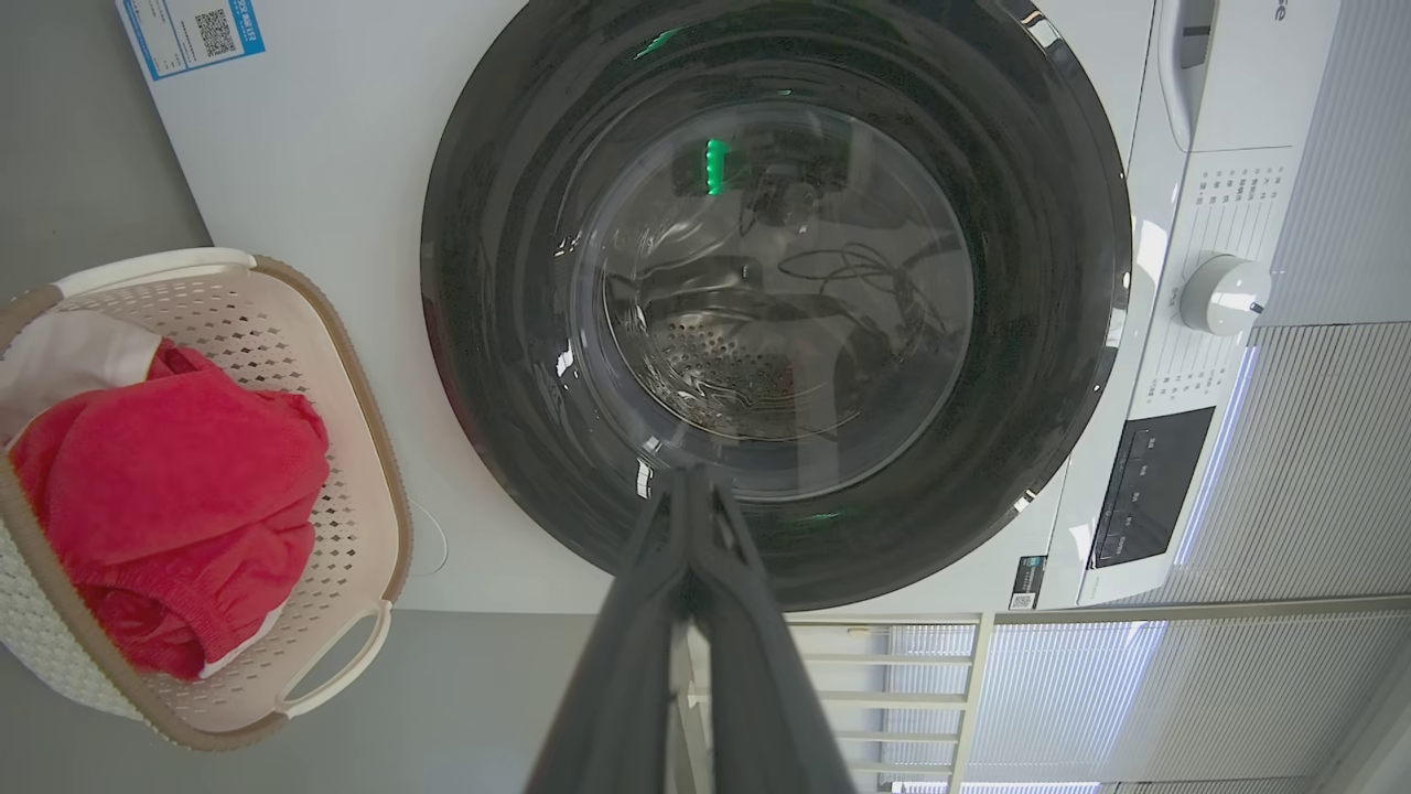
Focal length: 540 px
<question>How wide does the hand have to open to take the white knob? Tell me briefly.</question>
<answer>The real-world width of the white knob is close to 48 millimetres.</answer>
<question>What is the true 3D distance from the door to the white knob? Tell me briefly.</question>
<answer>The distance from the door to the white knob is 281 millimetres.</answer>
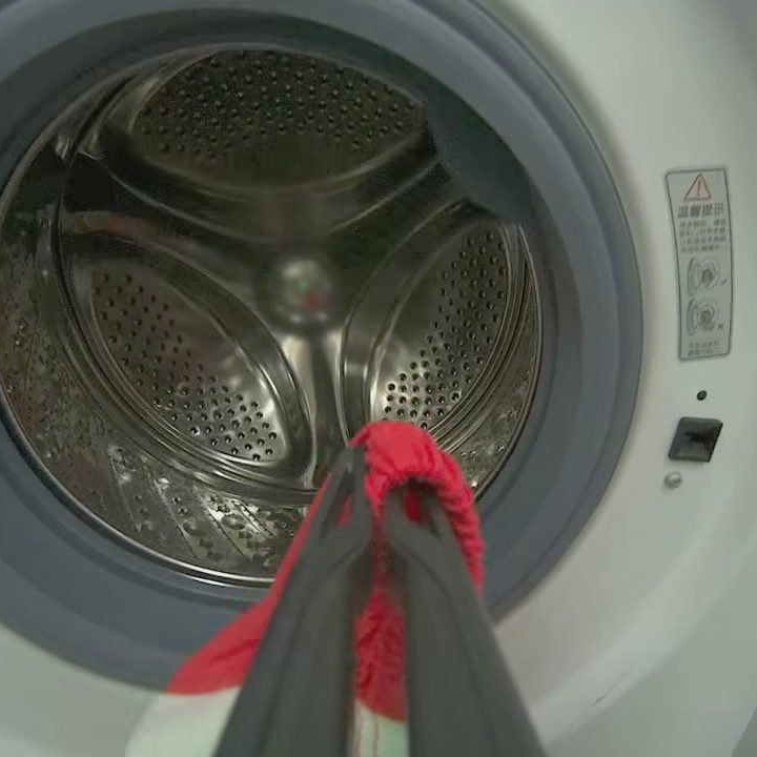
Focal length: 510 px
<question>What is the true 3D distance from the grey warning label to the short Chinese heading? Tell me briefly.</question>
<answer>The distance from the grey warning label to the short Chinese heading is 20 millimetres.</answer>
